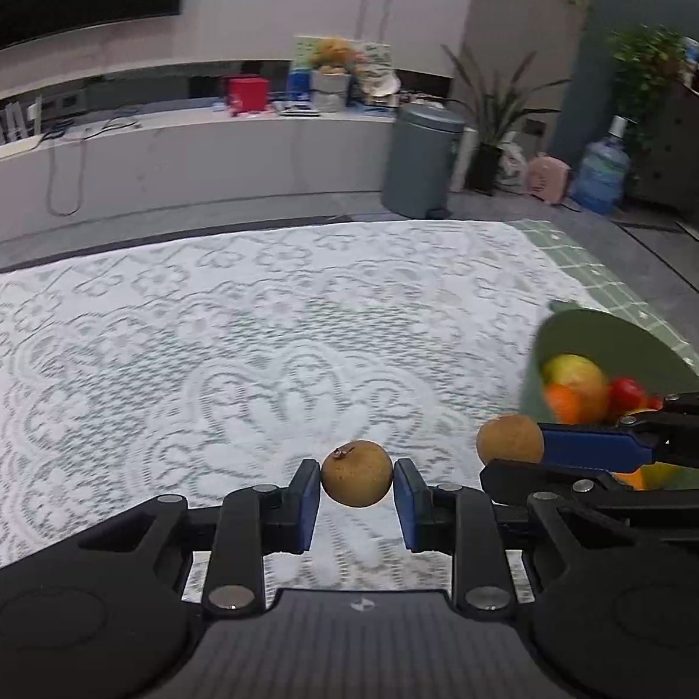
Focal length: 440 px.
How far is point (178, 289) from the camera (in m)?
0.406
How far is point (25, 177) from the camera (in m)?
1.013
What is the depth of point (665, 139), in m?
1.945
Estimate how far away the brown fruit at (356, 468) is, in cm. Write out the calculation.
True size ≈ 2.3 cm
Opposite edges: (356, 440), (356, 507)
Size in pixels = 507 - 440 = 67 px
Distance = focal length * true size / size in pixels = 440 * 2.3 / 67 = 15.1 cm
